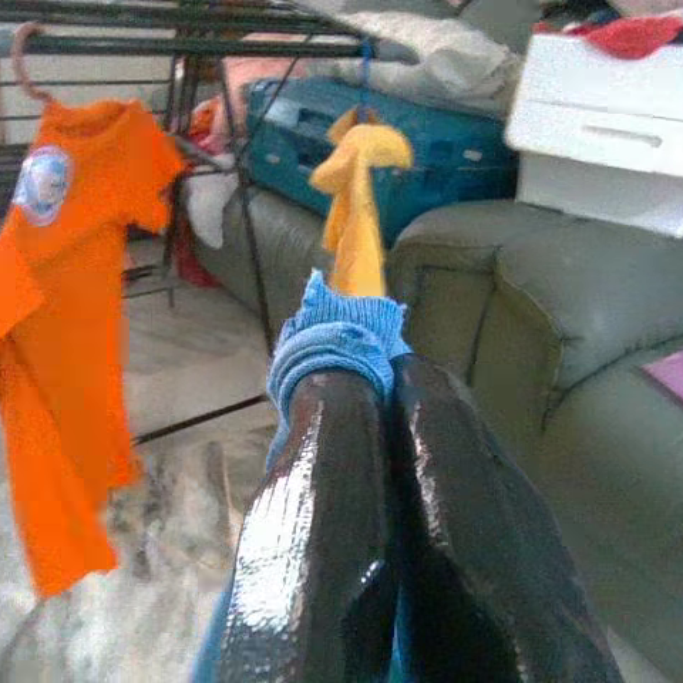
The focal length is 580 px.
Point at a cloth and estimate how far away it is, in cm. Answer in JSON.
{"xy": [41, 349], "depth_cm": 60.8}
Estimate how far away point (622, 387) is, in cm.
80.1
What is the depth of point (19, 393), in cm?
58.9
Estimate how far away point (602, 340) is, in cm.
81.6
